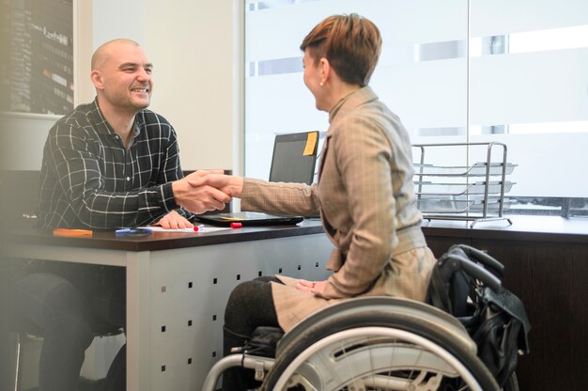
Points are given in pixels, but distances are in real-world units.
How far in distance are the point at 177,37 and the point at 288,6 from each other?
0.65 m

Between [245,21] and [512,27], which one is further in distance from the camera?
[245,21]

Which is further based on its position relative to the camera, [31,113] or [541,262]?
[541,262]

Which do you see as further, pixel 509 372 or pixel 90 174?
pixel 90 174

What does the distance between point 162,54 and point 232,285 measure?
7.11 ft

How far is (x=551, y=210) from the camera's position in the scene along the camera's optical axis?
2.64 metres

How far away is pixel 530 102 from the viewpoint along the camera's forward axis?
267cm

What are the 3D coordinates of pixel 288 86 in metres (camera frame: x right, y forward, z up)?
(-0.03, 3.45, 0.61)

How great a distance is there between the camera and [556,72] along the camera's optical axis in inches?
102

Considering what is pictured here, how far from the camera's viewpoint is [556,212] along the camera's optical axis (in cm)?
263

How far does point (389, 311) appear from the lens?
114 cm

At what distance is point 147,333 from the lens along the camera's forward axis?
1454 millimetres

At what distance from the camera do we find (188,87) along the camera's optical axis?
3.50 meters

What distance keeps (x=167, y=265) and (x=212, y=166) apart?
2.00 meters

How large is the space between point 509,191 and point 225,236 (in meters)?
1.33

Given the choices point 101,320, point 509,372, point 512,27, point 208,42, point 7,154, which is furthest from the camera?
point 208,42

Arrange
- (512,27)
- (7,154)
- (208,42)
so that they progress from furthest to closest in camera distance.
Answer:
(208,42) → (512,27) → (7,154)

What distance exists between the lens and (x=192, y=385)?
1.60 meters

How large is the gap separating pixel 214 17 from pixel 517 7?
161 centimetres

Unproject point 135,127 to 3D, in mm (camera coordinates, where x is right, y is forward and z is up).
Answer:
(-538, 2109, 232)

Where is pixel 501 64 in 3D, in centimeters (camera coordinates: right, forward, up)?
(92, 275, 58)

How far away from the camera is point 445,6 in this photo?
2.91 metres

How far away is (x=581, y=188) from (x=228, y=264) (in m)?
1.61
